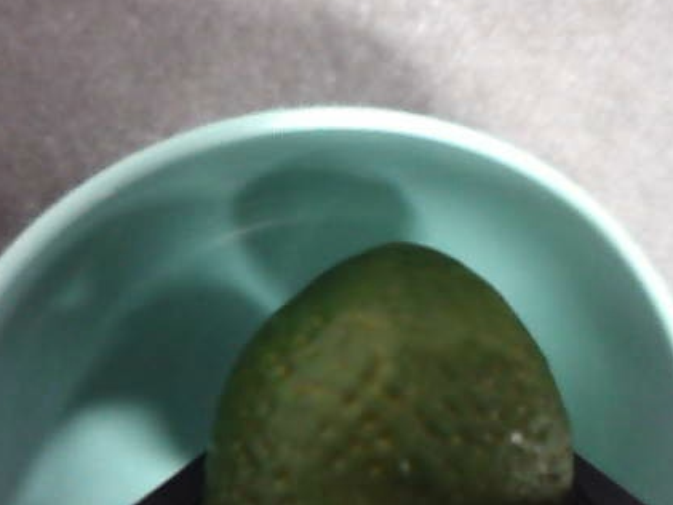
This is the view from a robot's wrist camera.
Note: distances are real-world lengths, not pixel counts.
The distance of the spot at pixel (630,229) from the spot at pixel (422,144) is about 7.9 cm.
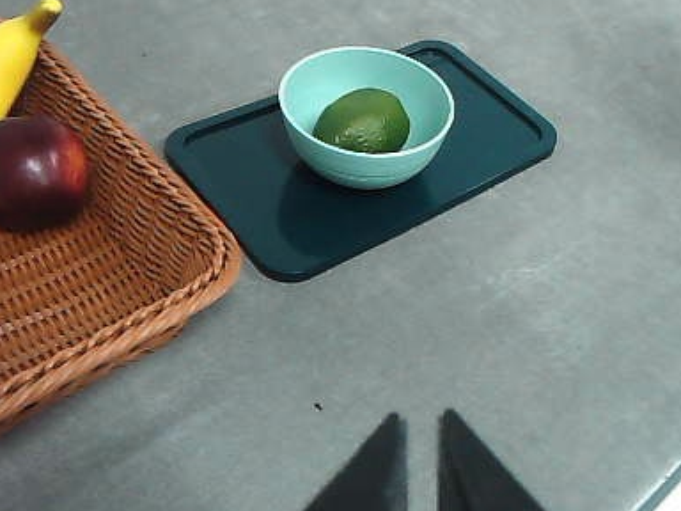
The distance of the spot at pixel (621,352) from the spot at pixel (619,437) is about 6.1 cm.
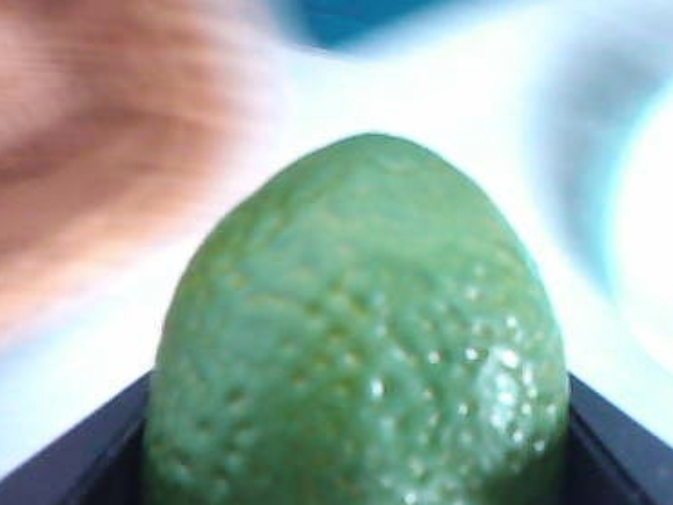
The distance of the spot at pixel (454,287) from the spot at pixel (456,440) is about 1.6 cm.
